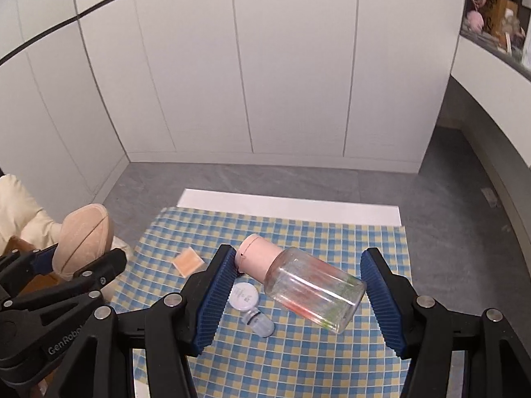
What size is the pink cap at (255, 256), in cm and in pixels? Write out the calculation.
Physical span ≈ 1.8 cm
Opposite edges: (246, 274), (266, 239)
Span in pixels = √((266 - 246)² + (274 - 239)²) = 40 px
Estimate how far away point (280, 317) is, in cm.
42.0
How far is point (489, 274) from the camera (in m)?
0.895
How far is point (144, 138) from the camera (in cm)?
132.1
